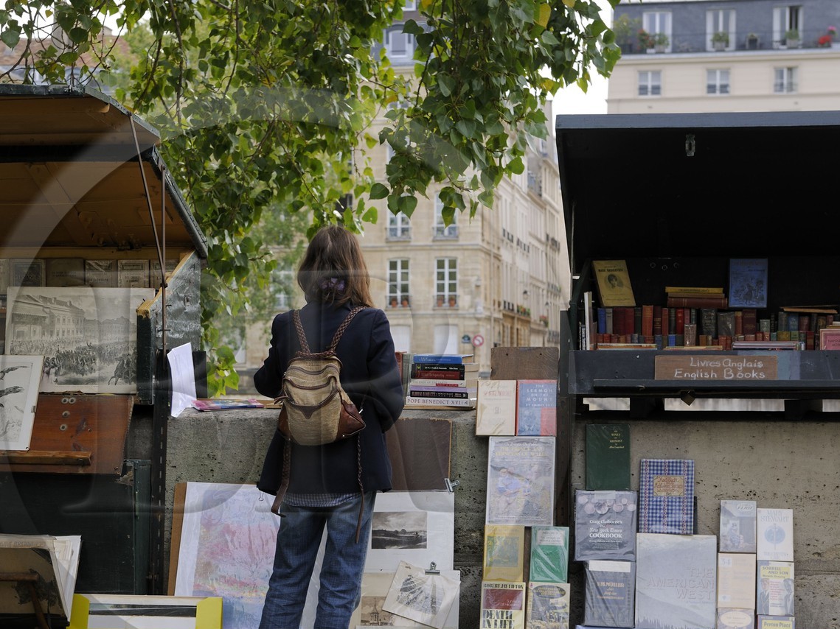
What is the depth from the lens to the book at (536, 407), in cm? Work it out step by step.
Opposite edges: (536, 379), (536, 436)
Real span parallel to the image plane ≈ 19.7 cm
Apparent span = 436 - 379 = 57 px
Focal length ≈ 1970 px
Depth = focal length · real span / apparent span = 1970 · 19.7 / 57 = 680.9 cm
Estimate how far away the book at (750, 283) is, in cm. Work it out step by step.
Opposite edges: (748, 258), (748, 307)
Real span parallel to the image plane ≈ 17.7 cm
Apparent span = 307 - 258 = 49 px
Depth = focal length · real span / apparent span = 1970 · 17.7 / 49 = 711.6 cm
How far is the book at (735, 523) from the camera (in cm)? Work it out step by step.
Opposite edges: (738, 500), (738, 552)
Real span parallel to the image plane ≈ 18.0 cm
Apparent span = 552 - 500 = 52 px
Depth = focal length · real span / apparent span = 1970 · 18.0 / 52 = 681.9 cm
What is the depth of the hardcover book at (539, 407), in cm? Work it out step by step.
Opposite edges: (536, 379), (536, 436)
Real span parallel to the image plane ≈ 19.8 cm
Apparent span = 436 - 379 = 57 px
Depth = focal length · real span / apparent span = 1970 · 19.8 / 57 = 684.3 cm
